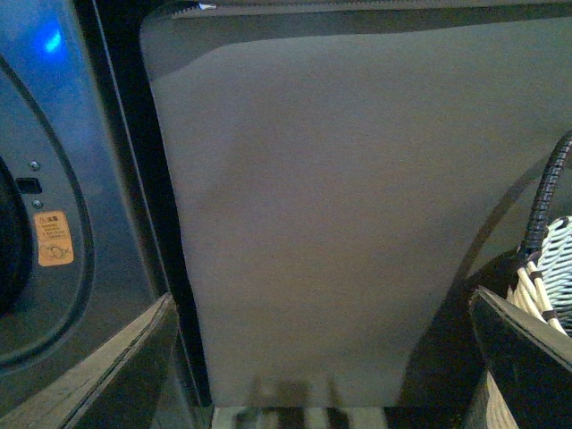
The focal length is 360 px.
Is the washing machine near (84, 256) within a radius of 10 cm around the gripper fingertips? Write 1 for yes and 0 for no. 0
